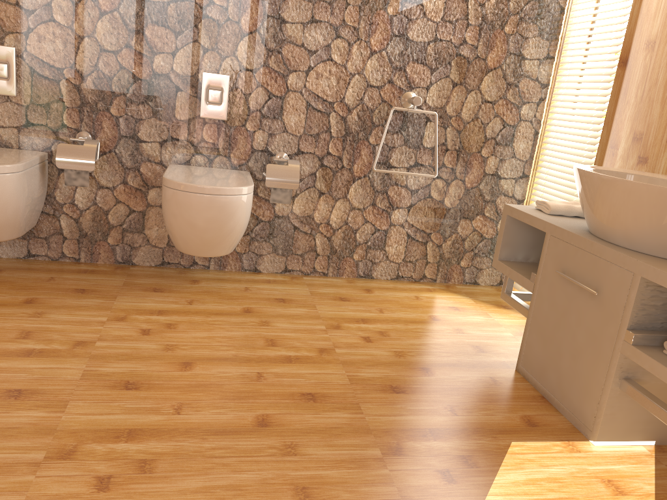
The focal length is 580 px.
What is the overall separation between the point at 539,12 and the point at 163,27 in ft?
5.79

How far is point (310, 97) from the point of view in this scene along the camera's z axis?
8.84ft

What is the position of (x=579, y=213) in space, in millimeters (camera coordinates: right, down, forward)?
(929, -137, 2183)

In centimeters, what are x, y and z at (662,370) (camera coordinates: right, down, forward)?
(84, 31, 148)

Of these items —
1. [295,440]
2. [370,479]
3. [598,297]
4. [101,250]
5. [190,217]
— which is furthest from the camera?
[101,250]

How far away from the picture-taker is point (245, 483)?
1362 millimetres

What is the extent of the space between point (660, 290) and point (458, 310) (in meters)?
1.18

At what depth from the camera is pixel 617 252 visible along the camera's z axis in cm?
167

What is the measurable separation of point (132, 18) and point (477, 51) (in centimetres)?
158

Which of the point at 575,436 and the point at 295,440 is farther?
the point at 575,436

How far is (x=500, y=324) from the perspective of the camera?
2.62 metres

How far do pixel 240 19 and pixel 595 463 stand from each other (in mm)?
2185

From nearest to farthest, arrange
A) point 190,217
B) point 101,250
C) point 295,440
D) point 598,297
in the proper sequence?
point 295,440
point 598,297
point 190,217
point 101,250

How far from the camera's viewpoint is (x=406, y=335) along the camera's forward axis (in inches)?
92.8

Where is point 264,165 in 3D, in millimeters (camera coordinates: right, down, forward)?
(-329, -403, 2740)

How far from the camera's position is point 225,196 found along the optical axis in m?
2.25

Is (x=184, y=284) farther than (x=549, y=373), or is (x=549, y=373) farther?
(x=184, y=284)

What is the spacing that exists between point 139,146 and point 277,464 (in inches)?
67.2

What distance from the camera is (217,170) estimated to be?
8.58 feet

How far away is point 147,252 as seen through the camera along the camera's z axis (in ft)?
9.02

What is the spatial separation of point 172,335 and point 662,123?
2.00m

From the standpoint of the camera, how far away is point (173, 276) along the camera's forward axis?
2.70 metres

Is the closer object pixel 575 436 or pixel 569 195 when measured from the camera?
pixel 575 436
